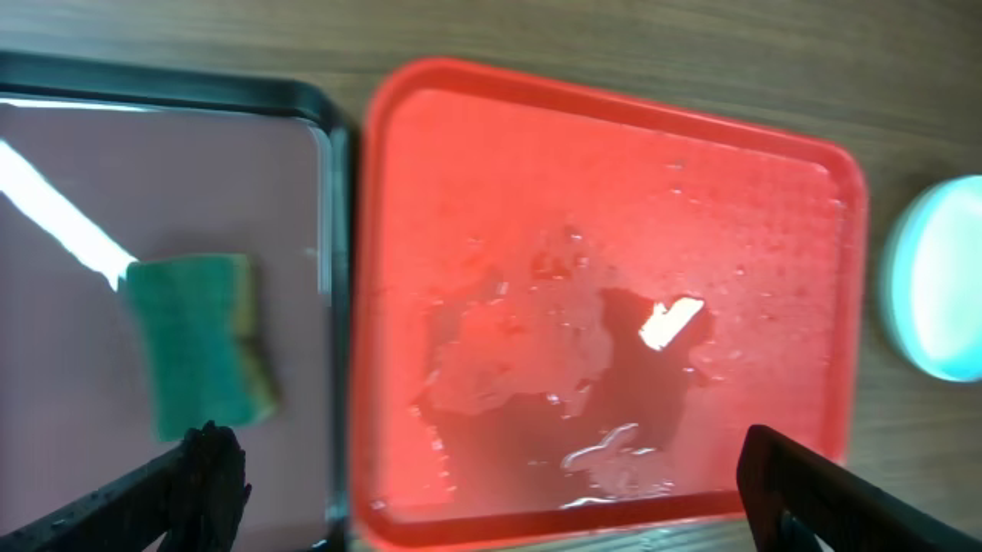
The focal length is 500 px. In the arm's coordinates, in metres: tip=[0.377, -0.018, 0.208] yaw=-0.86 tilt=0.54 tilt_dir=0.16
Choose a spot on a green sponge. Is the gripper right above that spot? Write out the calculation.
Green sponge: at (189, 292)
Where the gripper would land: (382, 331)
Error right in the image ≈ -0.098 m
Error up in the image ≈ 0.025 m
Image right, in the arm's axes = (cos(yaw), sin(yaw)) = (cos(-0.86), sin(-0.86)) = (0.652, -0.758)
Image up, in the arm's axes = (-sin(yaw), cos(yaw)) = (0.758, 0.652)
Move = error right · image right + error up · image up = -0.098 · (0.652, -0.758) + 0.025 · (0.758, 0.652) = (-0.045, 0.091) m
Target = tip + move = (0.377, -0.018) + (-0.045, 0.091) = (0.332, 0.073) m
Length of the move = √((-0.045)² + 0.091²) = 0.102 m
Lined up (within 0.02 m)? 0.102 ≥ 0.02, so no
